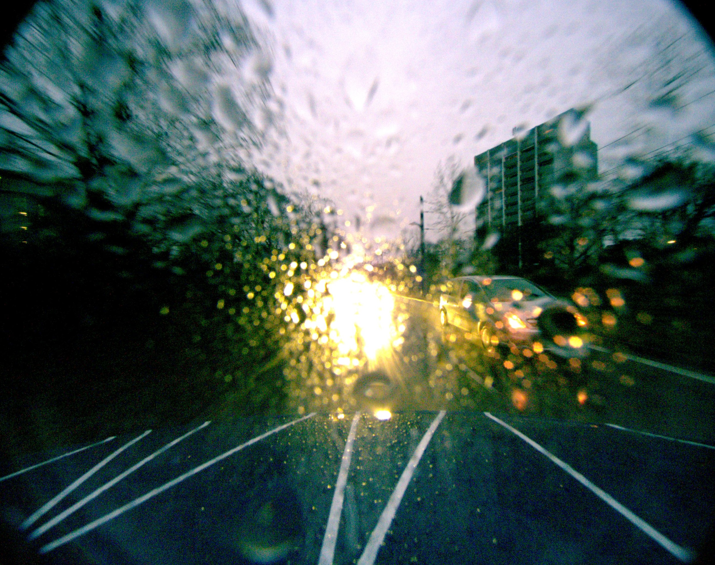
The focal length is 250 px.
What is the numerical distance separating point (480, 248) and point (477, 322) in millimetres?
46946

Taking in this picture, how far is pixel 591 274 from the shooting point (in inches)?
1132

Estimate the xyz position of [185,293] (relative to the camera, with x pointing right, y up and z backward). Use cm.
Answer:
(-651, -32, -944)

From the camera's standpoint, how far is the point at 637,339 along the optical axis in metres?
5.64

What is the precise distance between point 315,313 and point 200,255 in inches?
284

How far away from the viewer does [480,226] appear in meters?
79.8

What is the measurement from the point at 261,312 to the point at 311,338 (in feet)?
14.0

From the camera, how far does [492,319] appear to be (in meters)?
5.49

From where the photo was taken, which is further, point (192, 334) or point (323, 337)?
point (323, 337)

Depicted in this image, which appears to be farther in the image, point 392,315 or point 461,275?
point 461,275

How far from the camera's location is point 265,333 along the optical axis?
7.50 m

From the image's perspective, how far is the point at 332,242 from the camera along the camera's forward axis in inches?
1379

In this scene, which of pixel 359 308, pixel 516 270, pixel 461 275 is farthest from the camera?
pixel 461 275

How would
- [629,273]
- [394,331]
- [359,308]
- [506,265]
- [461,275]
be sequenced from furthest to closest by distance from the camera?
[461,275] → [506,265] → [629,273] → [359,308] → [394,331]

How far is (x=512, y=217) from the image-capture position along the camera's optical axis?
71311mm

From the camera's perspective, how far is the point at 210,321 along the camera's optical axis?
308 inches

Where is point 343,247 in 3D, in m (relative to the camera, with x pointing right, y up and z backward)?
(-2.21, 5.42, -36.28)

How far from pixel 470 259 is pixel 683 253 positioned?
37370 millimetres

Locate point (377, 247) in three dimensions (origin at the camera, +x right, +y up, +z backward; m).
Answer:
(3.38, 6.86, -45.12)

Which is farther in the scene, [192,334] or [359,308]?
[359,308]

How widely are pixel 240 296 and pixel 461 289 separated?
397 inches

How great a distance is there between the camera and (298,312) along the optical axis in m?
12.6

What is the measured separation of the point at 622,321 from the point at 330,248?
3037 cm
